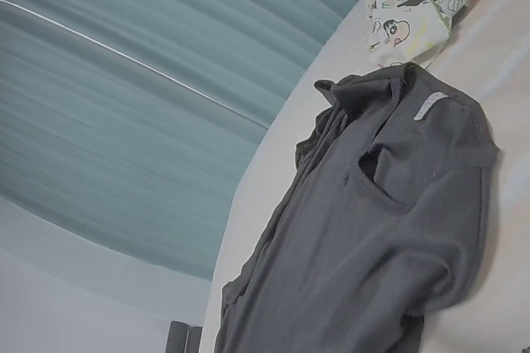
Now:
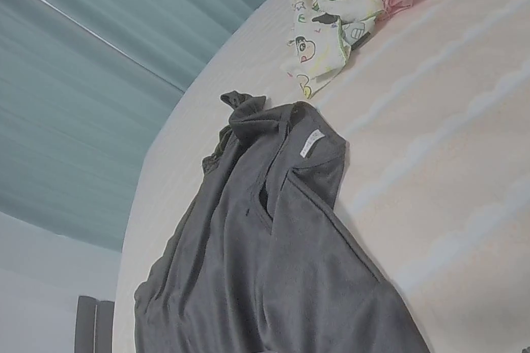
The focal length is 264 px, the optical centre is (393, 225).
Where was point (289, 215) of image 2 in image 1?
[416, 206]
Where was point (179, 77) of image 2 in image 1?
[263, 116]
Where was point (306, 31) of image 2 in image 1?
[394, 14]
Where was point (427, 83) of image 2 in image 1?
out of view
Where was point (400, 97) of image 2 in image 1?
out of view
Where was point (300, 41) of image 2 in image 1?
[390, 25]
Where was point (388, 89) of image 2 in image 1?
[516, 45]
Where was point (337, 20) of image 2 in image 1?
out of view
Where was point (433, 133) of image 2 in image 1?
out of view
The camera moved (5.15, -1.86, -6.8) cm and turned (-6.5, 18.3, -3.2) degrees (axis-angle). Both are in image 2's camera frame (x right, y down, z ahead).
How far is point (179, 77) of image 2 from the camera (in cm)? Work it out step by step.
Same point in image 1: (263, 116)
Lens distortion: too large to triangulate
Depth ≈ 111.3 cm
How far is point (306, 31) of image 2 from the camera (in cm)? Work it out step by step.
Same point in image 1: (394, 14)
Lens distortion: too large to triangulate
Depth ≈ 27.4 cm
